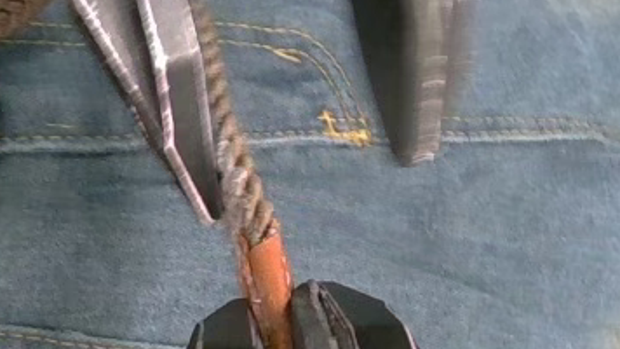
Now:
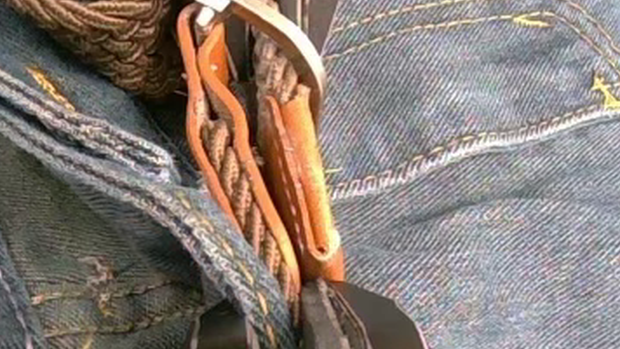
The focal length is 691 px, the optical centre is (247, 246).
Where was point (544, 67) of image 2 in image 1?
[284, 92]
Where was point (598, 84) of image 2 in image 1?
[324, 116]
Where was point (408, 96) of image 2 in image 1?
hidden
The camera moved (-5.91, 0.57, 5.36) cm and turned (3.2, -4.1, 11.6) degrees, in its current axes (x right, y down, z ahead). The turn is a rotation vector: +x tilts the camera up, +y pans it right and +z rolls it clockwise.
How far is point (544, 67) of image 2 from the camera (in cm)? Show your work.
Match in image 1: (284, 92)
Lens distortion: small
Corrected for the turn = (284, 92) rotated by (-3.2, 4.1, -11.6) degrees = (305, 122)
Parallax in x = 305 - 544 = -239 px
Pixels from centre = 305 - 247 = 58 px
Depth = (focal length * move right - pixels from centre * move ahead) / parallax = (691 * (-5.91) - 58 * 5.36) / (-239) = (-4083.81 - 310.88) / (-239) = -4394.69 / (-239) = 18.4 cm
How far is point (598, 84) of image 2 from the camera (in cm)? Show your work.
Match in image 1: (324, 116)
Lens distortion: small
Corrected for the turn = (324, 116) rotated by (-3.2, 4.1, -11.6) degrees = (349, 137)
Parallax in x = 349 - 598 = -249 px
Pixels from centre = 349 - 247 = 102 px
Depth = (focal length * move right - pixels from centre * move ahead) / parallax = (691 * (-5.91) - 102 * 5.36) / (-249) = (-4083.81 - 546.72) / (-249) = -4630.53 / (-249) = 18.6 cm
